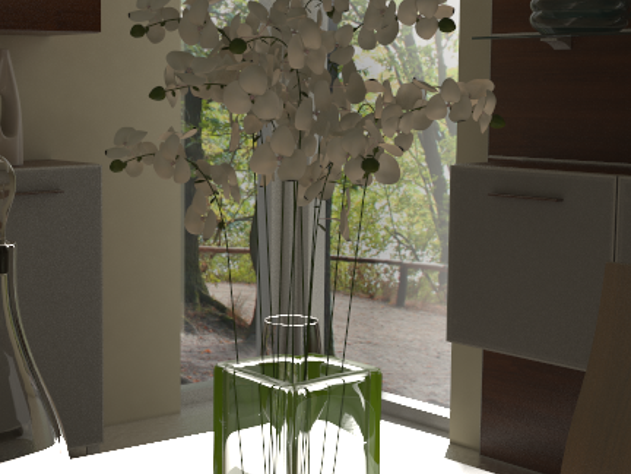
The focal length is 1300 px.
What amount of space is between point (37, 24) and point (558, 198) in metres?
1.71

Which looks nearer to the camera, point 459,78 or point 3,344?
point 3,344

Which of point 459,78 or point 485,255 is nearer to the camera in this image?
point 485,255

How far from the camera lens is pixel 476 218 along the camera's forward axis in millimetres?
4091

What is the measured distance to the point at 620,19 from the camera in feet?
12.7

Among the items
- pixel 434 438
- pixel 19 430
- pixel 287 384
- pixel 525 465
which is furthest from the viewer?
pixel 434 438

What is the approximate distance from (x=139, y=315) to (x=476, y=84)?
384 centimetres

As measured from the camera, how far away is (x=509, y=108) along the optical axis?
441cm

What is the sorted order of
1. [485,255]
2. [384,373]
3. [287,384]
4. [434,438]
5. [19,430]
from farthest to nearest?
[384,373] > [434,438] > [485,255] > [19,430] > [287,384]

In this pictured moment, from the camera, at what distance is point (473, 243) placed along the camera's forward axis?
4108 millimetres

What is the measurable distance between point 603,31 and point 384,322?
167 cm

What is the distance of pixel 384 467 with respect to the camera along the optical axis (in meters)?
1.73

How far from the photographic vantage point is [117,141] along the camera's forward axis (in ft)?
3.89

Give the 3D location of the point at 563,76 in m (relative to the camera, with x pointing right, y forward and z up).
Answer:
(0.78, 4.24, 0.51)

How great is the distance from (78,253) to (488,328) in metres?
1.36

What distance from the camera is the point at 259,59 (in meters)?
1.12

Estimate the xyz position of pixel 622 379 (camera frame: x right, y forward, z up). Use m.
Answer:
(0.46, 2.03, -0.21)

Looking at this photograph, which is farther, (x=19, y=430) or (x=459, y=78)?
(x=459, y=78)

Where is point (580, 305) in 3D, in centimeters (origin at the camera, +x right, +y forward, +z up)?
(75, 383, -19)

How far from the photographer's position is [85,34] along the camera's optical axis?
4.62m

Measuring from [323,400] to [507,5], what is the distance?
344cm

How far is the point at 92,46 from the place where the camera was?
4.65 meters

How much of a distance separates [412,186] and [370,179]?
151 inches
